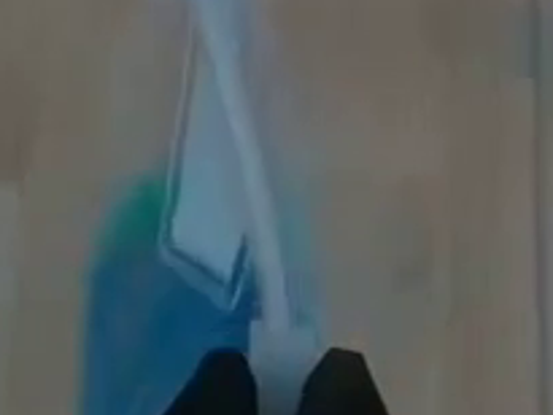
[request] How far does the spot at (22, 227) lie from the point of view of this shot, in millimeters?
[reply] 253 millimeters.
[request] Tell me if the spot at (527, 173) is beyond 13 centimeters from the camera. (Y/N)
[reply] Y.
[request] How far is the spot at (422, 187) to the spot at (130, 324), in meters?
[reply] 0.099 meters.
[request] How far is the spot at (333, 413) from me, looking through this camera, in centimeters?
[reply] 8.7 centimeters.
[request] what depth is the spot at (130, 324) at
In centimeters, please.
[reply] 25.5 centimeters.
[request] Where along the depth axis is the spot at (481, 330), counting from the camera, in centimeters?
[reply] 27.6 centimeters.
